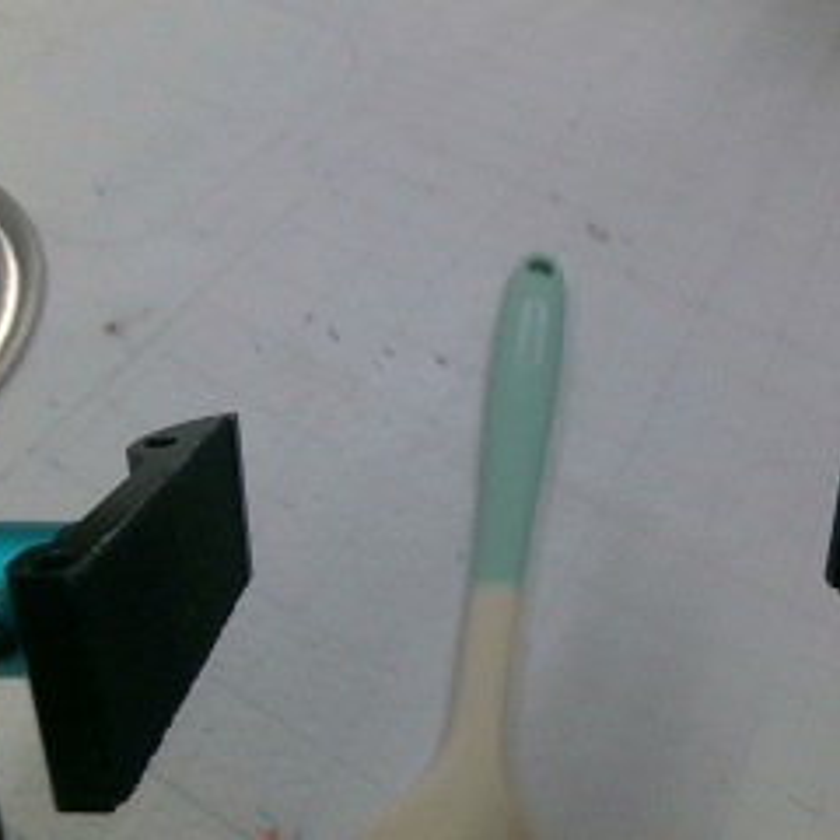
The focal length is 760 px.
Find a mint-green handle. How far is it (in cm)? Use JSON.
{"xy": [530, 323], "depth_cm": 21.8}
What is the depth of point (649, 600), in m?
0.173
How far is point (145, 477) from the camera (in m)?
0.079
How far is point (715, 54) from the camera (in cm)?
31.7
